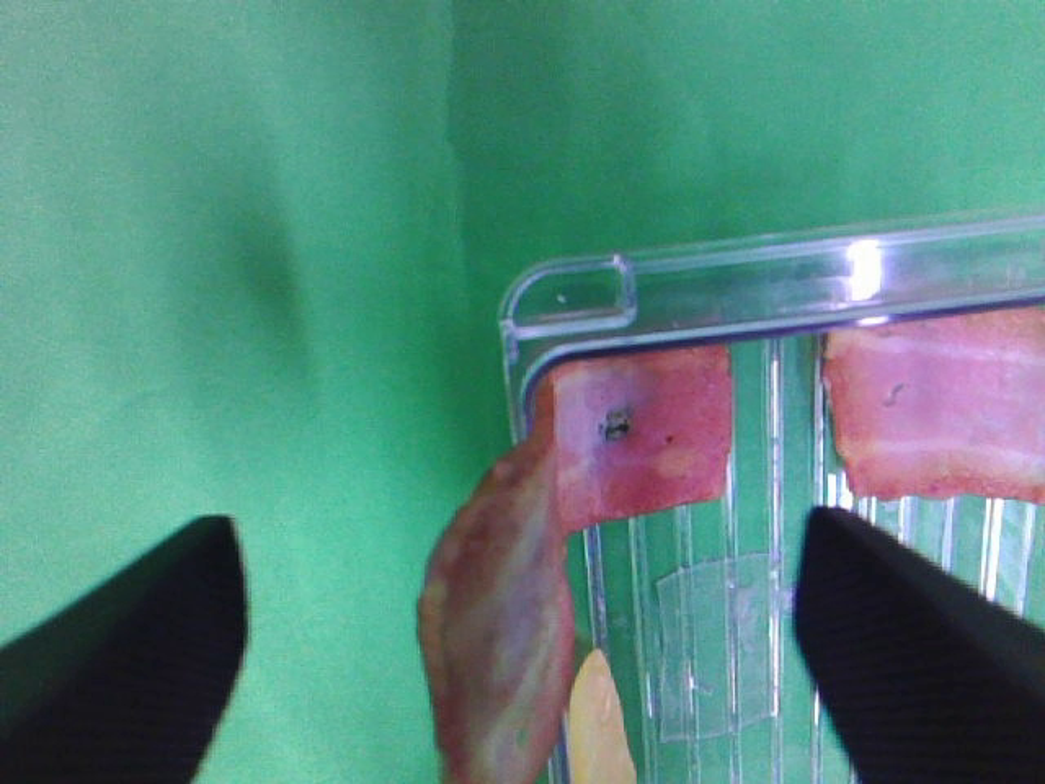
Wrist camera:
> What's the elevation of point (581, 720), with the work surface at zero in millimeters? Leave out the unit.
15
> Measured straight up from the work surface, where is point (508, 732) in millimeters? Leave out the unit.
85
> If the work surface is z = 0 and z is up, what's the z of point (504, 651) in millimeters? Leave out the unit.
83
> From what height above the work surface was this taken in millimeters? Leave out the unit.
172
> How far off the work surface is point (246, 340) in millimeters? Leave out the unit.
0
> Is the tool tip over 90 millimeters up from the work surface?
nope
